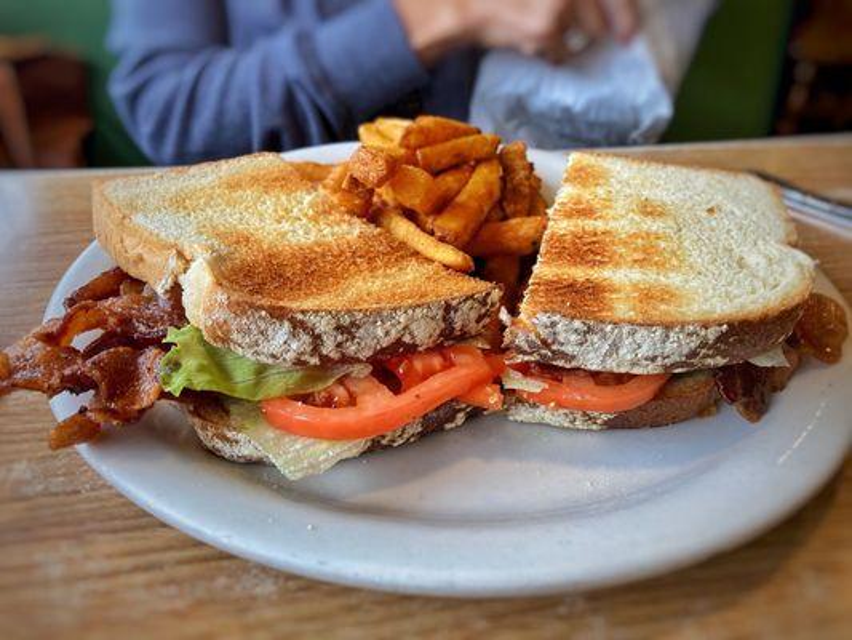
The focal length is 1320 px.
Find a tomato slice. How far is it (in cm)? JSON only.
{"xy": [379, 402], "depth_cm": 38.0}
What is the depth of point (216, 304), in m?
0.37
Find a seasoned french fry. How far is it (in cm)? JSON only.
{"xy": [422, 240], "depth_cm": 41.4}
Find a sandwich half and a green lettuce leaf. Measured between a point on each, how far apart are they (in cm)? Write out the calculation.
Sandwich half: at (651, 293), depth ≈ 40.2 cm
Green lettuce leaf: at (235, 370), depth ≈ 37.7 cm
Gap in the image plane ≈ 12.5 cm
Depth gap = 40.2 - 37.7 = 2.5 cm
Total distance = √(gap in the image plane² + depth gap²) = √(12.5² + 2.5²) = 12.7 cm
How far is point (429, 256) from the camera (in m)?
0.41
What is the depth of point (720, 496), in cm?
36.7
